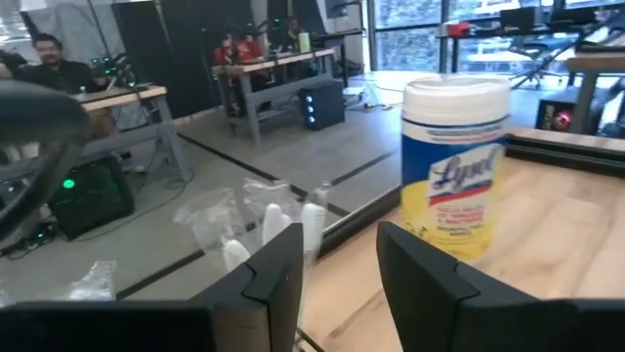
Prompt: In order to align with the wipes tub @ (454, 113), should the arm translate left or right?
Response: Right.

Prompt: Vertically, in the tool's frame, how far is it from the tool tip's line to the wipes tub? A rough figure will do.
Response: Up: 1 centimetre.

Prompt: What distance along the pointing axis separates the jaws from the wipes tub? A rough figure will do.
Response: 20 centimetres.

